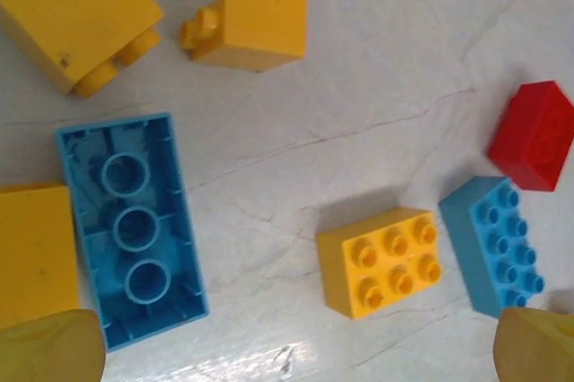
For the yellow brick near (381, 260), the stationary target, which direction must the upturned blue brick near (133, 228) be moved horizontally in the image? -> right
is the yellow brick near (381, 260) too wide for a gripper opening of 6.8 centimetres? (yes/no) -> No
